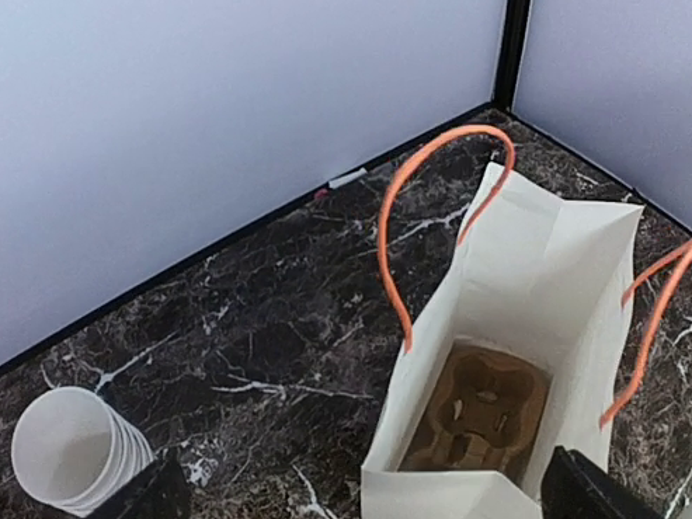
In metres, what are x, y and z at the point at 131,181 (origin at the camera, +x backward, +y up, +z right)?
(-0.511, 0.087, -0.247)

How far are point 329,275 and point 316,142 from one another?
196mm

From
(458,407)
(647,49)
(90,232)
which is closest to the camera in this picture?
(458,407)

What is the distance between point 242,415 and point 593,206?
37.9 cm

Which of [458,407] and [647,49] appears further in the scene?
[647,49]

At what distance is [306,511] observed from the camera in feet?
1.327

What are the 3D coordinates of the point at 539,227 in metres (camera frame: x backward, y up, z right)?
(-0.298, 0.020, 0.127)

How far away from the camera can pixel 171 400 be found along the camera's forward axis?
480mm

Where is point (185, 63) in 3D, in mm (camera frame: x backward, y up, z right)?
(-469, 208, -173)

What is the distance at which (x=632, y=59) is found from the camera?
61.7 cm

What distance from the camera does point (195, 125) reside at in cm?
52.3

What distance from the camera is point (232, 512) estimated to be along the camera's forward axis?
404 millimetres

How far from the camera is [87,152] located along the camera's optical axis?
456mm

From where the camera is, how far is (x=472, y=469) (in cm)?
39.3

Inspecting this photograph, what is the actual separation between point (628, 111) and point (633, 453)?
0.542 meters

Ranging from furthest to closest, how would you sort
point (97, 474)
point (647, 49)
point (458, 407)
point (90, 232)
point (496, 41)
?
point (496, 41), point (647, 49), point (90, 232), point (458, 407), point (97, 474)

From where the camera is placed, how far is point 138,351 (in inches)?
20.51

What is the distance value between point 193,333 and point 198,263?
4.20 inches

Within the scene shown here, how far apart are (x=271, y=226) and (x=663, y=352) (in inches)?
20.68

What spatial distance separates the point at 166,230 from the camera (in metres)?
0.582

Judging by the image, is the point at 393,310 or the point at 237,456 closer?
the point at 237,456

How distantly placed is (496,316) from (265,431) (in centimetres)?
24.9

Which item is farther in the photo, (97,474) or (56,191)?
(56,191)
